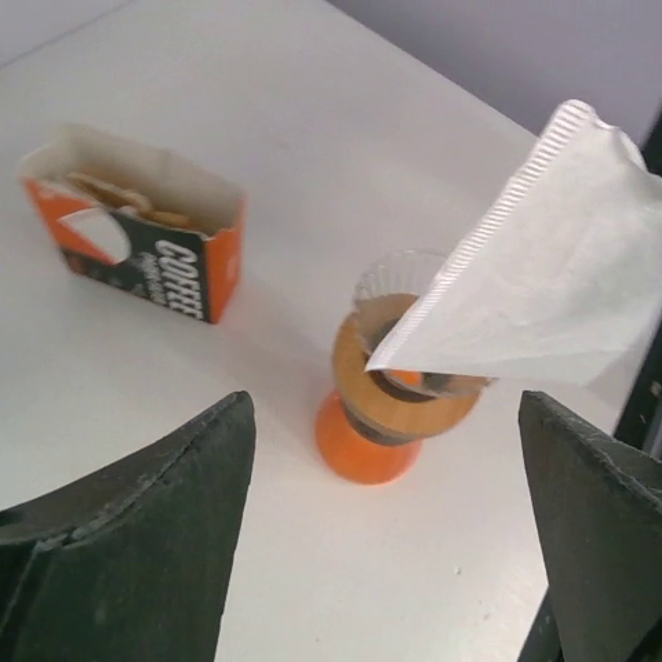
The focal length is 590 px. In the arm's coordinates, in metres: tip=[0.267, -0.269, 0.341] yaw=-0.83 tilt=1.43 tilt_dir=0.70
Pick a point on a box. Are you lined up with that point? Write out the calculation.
Box: at (173, 265)
Where the gripper would land if lowered vertically: (277, 589)
Offset right in the image ~ -0.103 m
Offset up in the image ~ 0.208 m
Image right, in the arm's axes = (cos(yaw), sin(yaw)) = (cos(-0.83), sin(-0.83)) = (0.675, -0.738)
Image up, in the arm's axes = (-sin(yaw), cos(yaw)) = (0.738, 0.675)
Move = offset right * image right + offset up * image up = -0.103 * (0.675, -0.738) + 0.208 * (0.738, 0.675) = (0.084, 0.216) m
Target = tip + move = (0.267, -0.269) + (0.084, 0.216) = (0.351, -0.053) m
Length of the move = sqrt(0.084**2 + 0.216**2) = 0.232 m
Lined up (within 0.02 m)? 0.232 >= 0.02, so no
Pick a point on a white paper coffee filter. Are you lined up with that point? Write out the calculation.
White paper coffee filter: at (542, 299)
Where the gripper would land if lowered vertically: (277, 589)
Offset right in the image ~ 0.058 m
Offset up in the image ~ 0.051 m
Image right, in the arm's axes = (cos(yaw), sin(yaw)) = (cos(-0.83), sin(-0.83)) = (0.675, -0.738)
Image up, in the arm's axes = (-sin(yaw), cos(yaw)) = (0.738, 0.675)
Move = offset right * image right + offset up * image up = 0.058 * (0.675, -0.738) + 0.051 * (0.738, 0.675) = (0.077, -0.008) m
Target = tip + move = (0.267, -0.269) + (0.077, -0.008) = (0.344, -0.277) m
Length of the move = sqrt(0.077**2 + (-0.008)**2) = 0.077 m
Lined up (within 0.02 m)? 0.077 >= 0.02, so no
